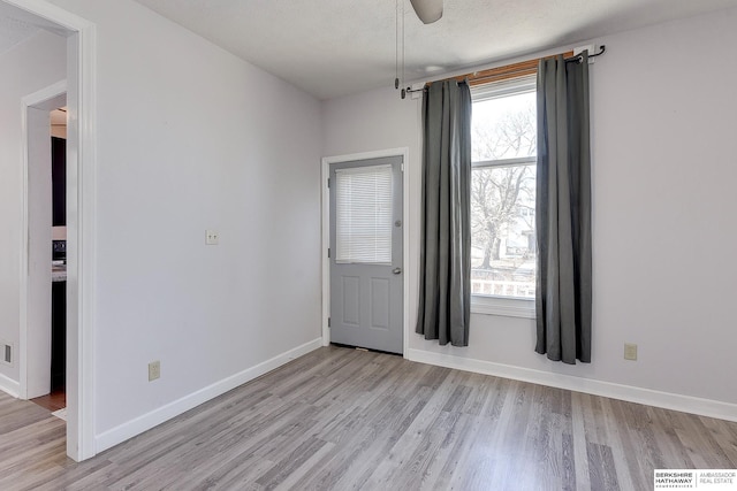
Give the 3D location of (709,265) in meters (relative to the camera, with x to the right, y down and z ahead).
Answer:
(2.35, 0.13, 2.45)

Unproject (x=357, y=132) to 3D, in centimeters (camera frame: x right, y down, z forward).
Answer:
(-12, -121, 381)

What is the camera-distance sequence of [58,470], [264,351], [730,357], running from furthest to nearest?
[264,351], [730,357], [58,470]

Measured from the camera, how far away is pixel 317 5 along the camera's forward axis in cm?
230

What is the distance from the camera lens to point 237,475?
1.88 m

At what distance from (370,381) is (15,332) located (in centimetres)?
284

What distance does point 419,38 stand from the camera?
2.71 meters

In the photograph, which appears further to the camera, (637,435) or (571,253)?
(571,253)

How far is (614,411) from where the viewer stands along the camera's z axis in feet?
8.32

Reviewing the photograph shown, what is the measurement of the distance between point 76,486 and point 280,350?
5.88 ft

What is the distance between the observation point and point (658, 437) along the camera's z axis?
2.20 meters

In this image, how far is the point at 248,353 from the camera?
3.09m

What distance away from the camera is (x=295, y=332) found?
3645 mm

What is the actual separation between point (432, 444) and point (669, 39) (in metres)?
3.23

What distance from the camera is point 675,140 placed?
2525 millimetres

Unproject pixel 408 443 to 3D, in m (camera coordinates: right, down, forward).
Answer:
(0.24, 1.21, 2.16)

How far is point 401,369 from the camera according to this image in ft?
10.9

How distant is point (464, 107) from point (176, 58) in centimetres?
233

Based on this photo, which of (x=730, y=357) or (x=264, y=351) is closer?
(x=730, y=357)

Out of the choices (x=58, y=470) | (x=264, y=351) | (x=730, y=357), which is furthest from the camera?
(x=264, y=351)

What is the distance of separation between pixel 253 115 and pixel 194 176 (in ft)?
2.84

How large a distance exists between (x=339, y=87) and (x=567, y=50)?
81.3 inches

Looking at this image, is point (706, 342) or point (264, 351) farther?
point (264, 351)
